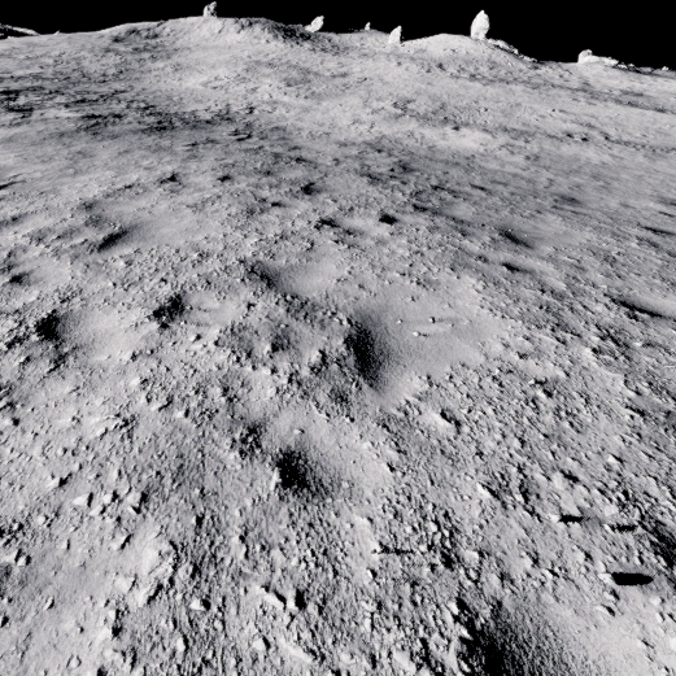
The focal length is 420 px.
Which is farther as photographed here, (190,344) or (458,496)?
(190,344)

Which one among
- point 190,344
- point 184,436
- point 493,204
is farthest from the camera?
point 493,204

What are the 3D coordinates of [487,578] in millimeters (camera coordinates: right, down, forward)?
(694, 1117, 2036)

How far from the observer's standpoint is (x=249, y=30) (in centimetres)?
6248

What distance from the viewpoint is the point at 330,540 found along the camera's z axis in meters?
2.15

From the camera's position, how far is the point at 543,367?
344 centimetres

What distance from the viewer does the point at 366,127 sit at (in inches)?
774

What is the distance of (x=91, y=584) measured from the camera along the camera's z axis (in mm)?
1914

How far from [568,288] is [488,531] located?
3.60 meters

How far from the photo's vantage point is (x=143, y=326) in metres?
3.72

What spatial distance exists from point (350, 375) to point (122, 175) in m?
8.02

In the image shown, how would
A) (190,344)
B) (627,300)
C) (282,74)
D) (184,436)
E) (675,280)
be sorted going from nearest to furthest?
(184,436)
(190,344)
(627,300)
(675,280)
(282,74)

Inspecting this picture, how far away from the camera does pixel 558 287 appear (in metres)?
4.88

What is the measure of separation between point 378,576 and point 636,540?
134cm

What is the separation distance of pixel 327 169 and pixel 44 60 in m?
44.5

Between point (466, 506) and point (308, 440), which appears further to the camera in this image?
point (308, 440)

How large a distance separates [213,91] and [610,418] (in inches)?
1409

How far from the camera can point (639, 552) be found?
2174 mm

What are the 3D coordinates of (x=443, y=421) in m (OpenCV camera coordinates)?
(0.71, 0.56, 2.89)

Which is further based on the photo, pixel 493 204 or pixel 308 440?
pixel 493 204

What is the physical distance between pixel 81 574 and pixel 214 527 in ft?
2.02

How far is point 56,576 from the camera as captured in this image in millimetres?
1932

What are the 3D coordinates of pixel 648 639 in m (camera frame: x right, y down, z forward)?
(1.29, 1.25, 1.86)
